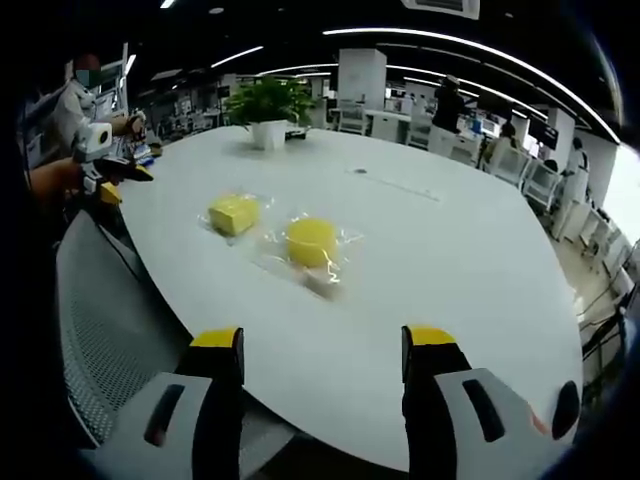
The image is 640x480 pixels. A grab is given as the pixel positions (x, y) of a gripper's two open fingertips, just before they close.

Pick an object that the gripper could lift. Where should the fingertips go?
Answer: [[282, 248], [340, 247]]

